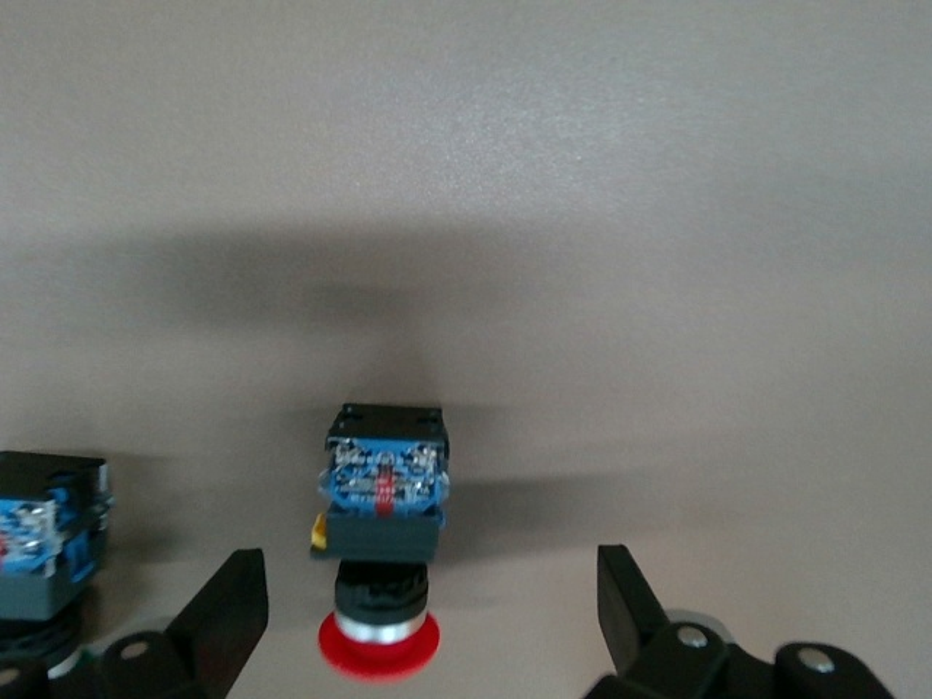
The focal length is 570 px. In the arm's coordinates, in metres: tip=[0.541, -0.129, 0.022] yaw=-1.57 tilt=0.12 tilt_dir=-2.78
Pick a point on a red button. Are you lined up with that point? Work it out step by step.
Red button: pixel (382, 540)
Spot straight below the gripper: (432, 556)
Offset right in the picture ≈ -0.013 m
Offset up in the picture ≈ 0.012 m
Picture right, in the arm's axes = (cos(yaw), sin(yaw)) = (cos(-1.57), sin(-1.57)) = (0.001, -1.000)
Picture up, in the arm's axes = (-sin(yaw), cos(yaw)) = (1.000, 0.001)
Move = offset right * picture right + offset up * picture up = -0.013 * (0.001, -1.000) + 0.012 * (1.000, 0.001) = (0.012, 0.013) m
Target = tip + move = (0.541, -0.129) + (0.012, 0.013) = (0.553, -0.116) m
Length of the move = sqrt(0.012^2 + 0.013^2) = 0.018 m
Lined up (within 0.02 m)? 0.018 < 0.02, so yes
